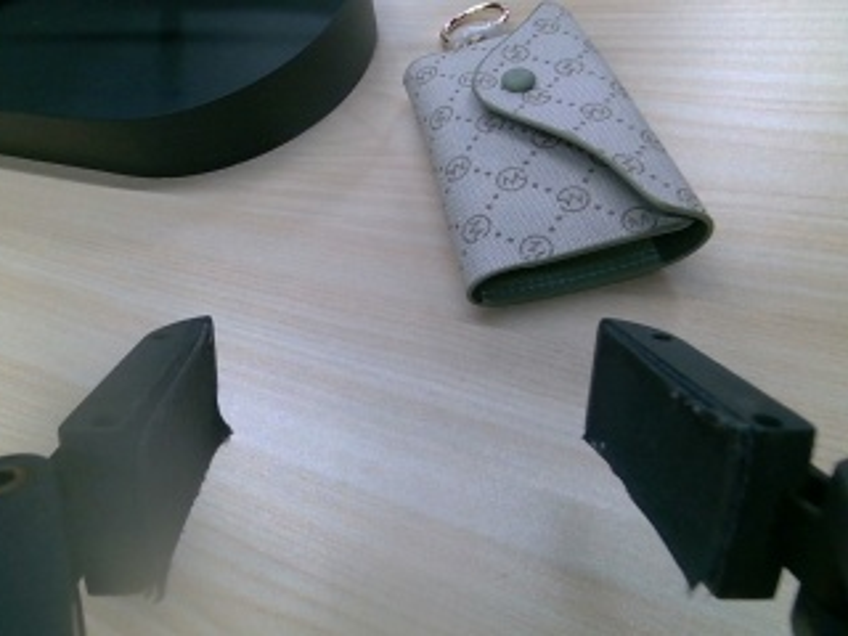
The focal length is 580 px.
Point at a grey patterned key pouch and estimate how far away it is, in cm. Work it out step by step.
Pixel: (576, 213)
Endpoints: (447, 205), (642, 116)
Span in the image = √((642 - 447)² + (205 - 116)²) = 214 px
Real span ≈ 6.0 cm
Depth = focal length × real span / span in the image = 580 × 6.0 / 214 = 16.3 cm
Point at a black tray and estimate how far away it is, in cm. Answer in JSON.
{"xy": [131, 86], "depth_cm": 27.4}
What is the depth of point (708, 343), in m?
0.149
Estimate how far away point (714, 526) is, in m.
0.068
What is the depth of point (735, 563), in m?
0.068
